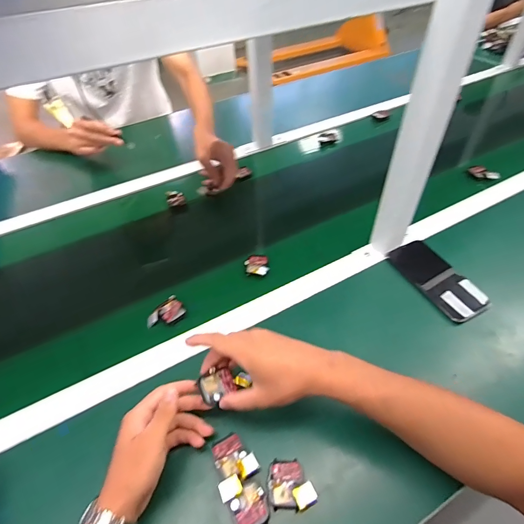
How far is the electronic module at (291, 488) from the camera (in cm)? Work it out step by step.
Edge pixels: (294, 459), (294, 509)
Physical span ~ 5.5 cm
Span in pixels = 509 - 459 = 50 px
Focal length ~ 350 px
Distance from the camera = focal length * physical span / span in pixels = 350 * 5.5 / 50 = 38.5 cm
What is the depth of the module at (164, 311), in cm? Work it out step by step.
Edge pixels: (148, 328), (181, 301)
Physical span ~ 6.6 cm
Span in pixels = sqrt((181 - 148)**2 + (328 - 301)**2) = 43 px
Distance from the camera = focal length * physical span / span in pixels = 350 * 6.6 / 43 = 53.7 cm
